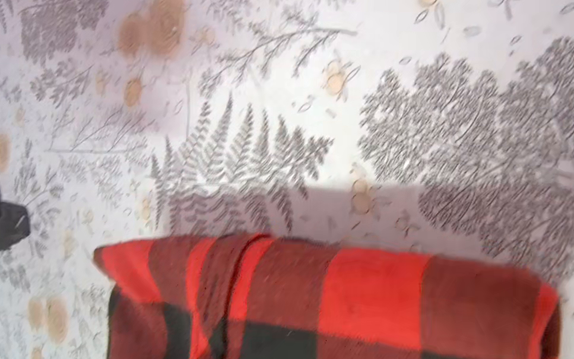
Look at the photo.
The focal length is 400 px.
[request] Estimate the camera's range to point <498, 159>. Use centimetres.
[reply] 15.2
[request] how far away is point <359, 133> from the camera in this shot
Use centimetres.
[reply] 20.1
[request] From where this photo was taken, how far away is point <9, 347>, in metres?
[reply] 0.478
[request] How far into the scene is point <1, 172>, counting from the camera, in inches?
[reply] 19.5
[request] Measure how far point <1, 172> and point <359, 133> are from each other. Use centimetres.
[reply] 43.0
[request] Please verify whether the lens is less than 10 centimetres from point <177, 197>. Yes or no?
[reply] No
